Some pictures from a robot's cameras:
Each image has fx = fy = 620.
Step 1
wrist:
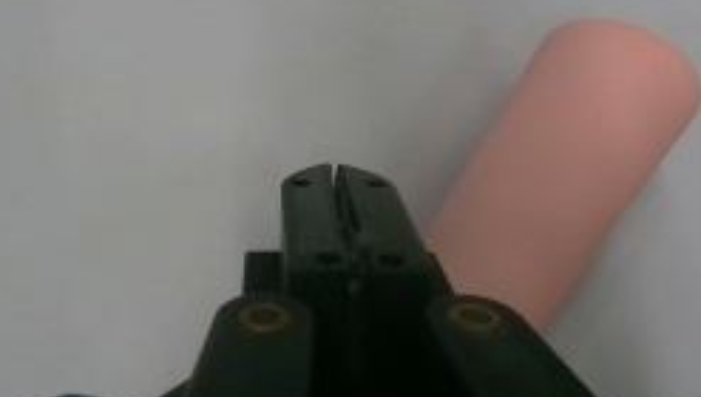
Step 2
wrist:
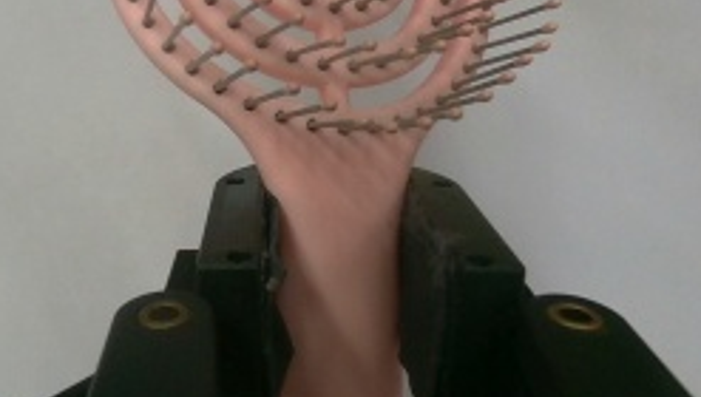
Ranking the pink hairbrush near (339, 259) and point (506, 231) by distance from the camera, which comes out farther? Point (506, 231).
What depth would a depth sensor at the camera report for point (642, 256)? About 22.3 centimeters.
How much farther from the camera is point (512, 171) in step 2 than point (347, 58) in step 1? 9.4 centimeters.
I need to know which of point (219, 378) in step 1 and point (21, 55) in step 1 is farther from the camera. Point (21, 55) in step 1.
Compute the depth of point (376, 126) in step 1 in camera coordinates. About 13.2 centimeters.
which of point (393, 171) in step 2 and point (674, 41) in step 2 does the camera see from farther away Point (674, 41) in step 2.
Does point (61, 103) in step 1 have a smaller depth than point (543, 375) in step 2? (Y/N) N.
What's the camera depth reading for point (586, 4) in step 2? About 27.1 centimeters.
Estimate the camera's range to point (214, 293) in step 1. About 11.9 centimeters.
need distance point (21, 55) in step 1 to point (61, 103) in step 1 About 1.3 centimeters.
